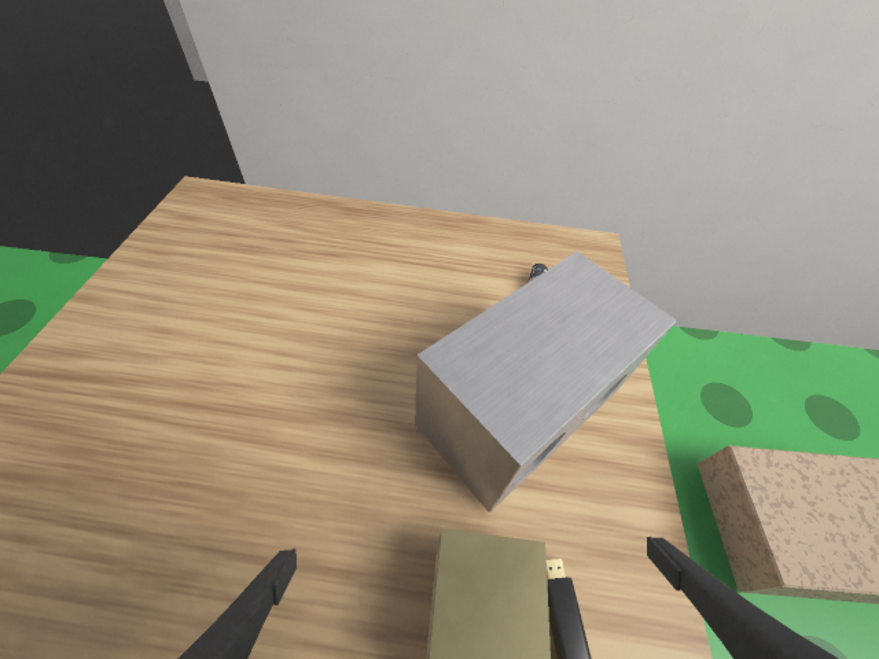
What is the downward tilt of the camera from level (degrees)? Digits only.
53
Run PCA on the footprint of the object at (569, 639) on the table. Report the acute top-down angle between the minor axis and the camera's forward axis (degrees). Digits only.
85
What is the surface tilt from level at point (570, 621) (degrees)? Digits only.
1
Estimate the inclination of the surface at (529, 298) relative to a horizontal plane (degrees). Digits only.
0
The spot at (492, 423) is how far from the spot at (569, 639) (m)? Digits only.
0.09
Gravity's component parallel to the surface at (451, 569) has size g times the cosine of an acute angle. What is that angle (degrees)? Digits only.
90
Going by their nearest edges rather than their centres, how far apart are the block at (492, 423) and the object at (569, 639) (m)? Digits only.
0.03
